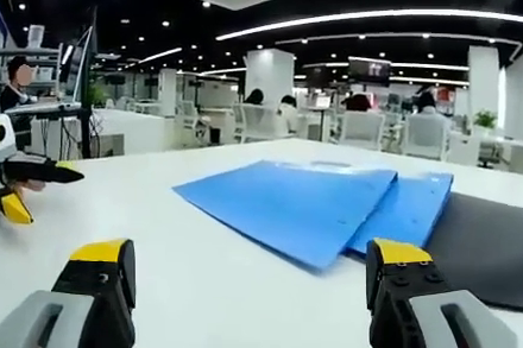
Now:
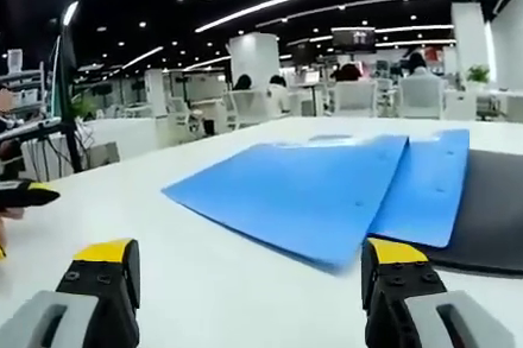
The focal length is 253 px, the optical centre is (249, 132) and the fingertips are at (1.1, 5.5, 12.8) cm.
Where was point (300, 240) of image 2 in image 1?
[291, 246]
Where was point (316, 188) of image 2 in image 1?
[310, 206]
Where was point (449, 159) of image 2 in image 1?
[430, 197]
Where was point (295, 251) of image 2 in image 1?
[288, 254]
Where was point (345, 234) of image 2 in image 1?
[328, 246]
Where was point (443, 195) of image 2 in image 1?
[416, 226]
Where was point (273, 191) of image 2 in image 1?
[273, 204]
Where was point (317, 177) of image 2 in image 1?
[311, 197]
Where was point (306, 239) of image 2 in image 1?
[294, 245]
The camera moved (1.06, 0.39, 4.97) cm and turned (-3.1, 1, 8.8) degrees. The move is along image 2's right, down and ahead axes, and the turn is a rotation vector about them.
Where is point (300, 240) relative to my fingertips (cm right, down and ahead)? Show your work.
Match in image 1: (291, 246)
Lens distortion: too large to triangulate
Estimated depth ≈ 21.5 cm
Right of the camera ≈ 4.7 cm
Down from the camera ≈ 10.0 cm
From the fingertips = (right, down, depth) − fingertips = (4.7, 10.0, 21.5) − (1.1, 5.5, 12.8) = (3.6, 4.5, 8.7) cm
Between the fingers? no
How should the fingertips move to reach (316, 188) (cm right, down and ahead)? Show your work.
Match in image 1: (310, 206)
Lens distortion: small
With the camera's turn undone = (310, 206) rotated by (3.1, -1, -8.8) degrees = (314, 181)
Shift in y = 181 − 188 = -7 px, too small to triangulate
Estimated depth ≈ 28.8 cm
Right of the camera ≈ 8.0 cm
Down from the camera ≈ 6.7 cm
From the fingertips = (right, down, depth) − fingertips = (8.0, 6.7, 28.8) − (1.1, 5.5, 12.8) = (6.9, 1.2, 16.0) cm
Between the fingers? no
